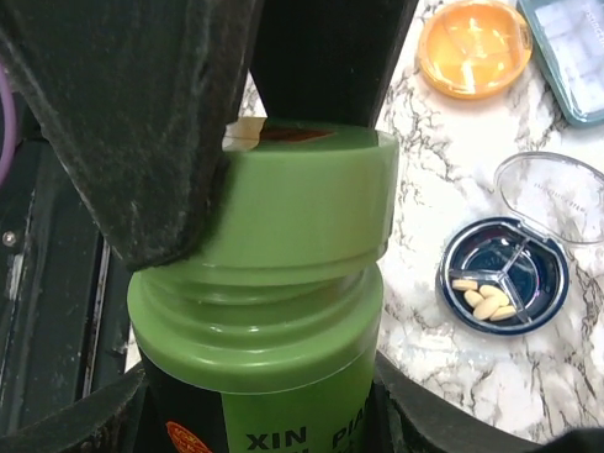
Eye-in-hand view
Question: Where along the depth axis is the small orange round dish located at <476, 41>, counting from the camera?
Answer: 33.7 cm

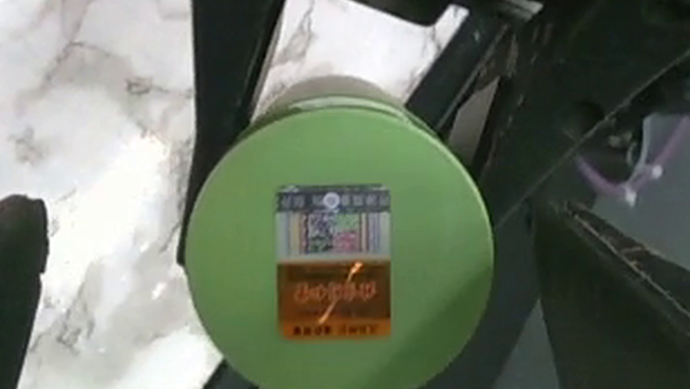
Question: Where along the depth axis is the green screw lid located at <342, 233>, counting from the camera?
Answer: 13.6 cm

